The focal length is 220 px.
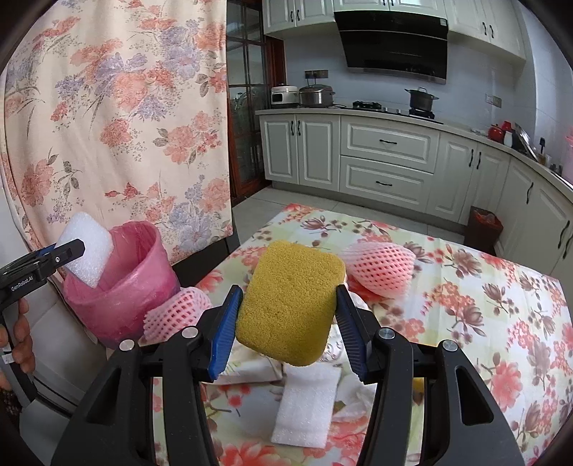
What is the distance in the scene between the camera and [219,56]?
502 mm

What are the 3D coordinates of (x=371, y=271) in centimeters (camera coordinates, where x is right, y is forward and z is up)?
(11.5, 28.8, -4.7)

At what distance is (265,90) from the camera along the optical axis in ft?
6.520

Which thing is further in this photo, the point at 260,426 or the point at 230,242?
the point at 230,242

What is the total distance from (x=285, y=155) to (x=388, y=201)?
0.967m

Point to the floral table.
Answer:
(484,323)

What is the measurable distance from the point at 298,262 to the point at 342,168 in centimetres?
170.4

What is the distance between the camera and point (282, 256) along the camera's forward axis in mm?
127

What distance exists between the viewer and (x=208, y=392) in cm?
20.5

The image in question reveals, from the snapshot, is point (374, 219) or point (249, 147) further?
point (249, 147)

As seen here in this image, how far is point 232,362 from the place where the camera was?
0.217m

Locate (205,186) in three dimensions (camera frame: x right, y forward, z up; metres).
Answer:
(-0.268, 0.670, 0.162)

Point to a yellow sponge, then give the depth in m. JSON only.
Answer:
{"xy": [292, 301], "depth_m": 0.110}

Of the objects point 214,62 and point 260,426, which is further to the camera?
point 214,62

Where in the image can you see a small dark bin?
[485, 226]

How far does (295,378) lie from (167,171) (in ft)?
1.931

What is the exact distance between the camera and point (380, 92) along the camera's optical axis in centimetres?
156.8

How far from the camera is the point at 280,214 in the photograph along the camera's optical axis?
20.75 inches

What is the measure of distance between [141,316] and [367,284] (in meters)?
0.362

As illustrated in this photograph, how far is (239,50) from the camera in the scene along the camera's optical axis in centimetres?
151.7
